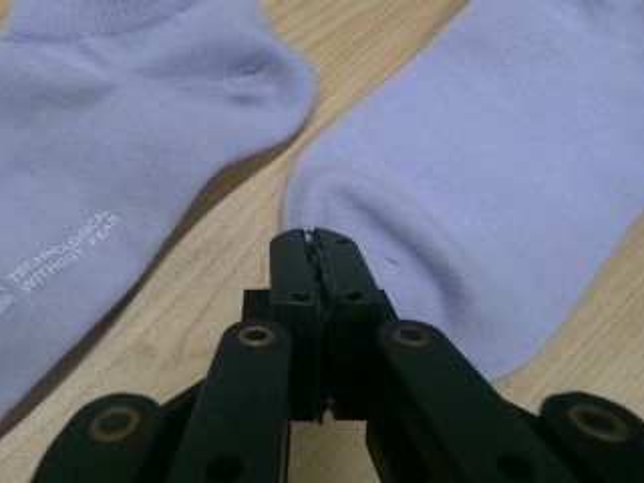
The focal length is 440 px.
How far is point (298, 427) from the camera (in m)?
0.107
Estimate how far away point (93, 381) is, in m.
0.109
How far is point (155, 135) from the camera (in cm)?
12.5
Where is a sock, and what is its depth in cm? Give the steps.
Position in the image: (488, 174)
Edges: (416, 59), (629, 227)
Apparent size = sqrt((629 - 416)^2 + (227 - 59)^2) = 271 px
Physical size ≈ 8.1 cm
Distance = focal length * physical size / apparent size = 440 * 8.1 / 271 = 13.2 cm
